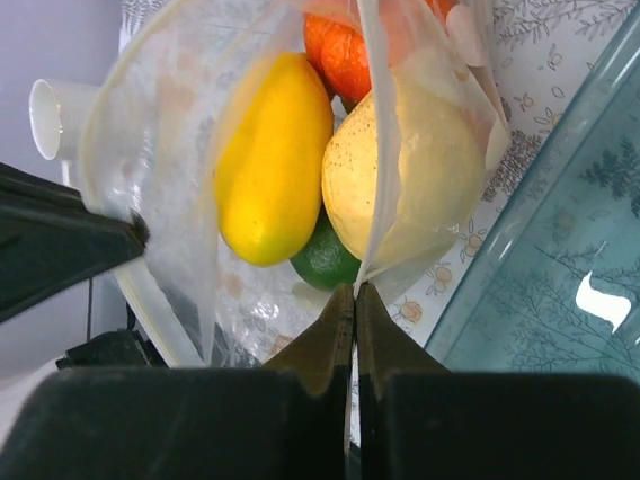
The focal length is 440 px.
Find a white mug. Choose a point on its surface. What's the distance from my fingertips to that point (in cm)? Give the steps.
Where the fingertips would meet: pixel (356, 294), depth ~ 14.9 cm
White mug: pixel (61, 105), depth ~ 44.0 cm
Forward = object depth - fingertip depth = 44.0 - 14.9 = 29.1 cm
Right of the fingertips ~ -30.0 cm
Down from the fingertips ~ -15.2 cm
Total distance = sqrt(forward**2 + right**2 + down**2) = sqrt(29.1**2 + (-30.0)**2 + (-15.2)**2) = 44.5 cm
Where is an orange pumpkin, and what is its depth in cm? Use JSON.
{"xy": [334, 45], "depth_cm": 20.4}
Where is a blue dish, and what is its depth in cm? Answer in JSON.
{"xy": [594, 274], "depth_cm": 27.0}
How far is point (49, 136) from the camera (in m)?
0.48
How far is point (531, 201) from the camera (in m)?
0.21
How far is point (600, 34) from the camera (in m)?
0.25
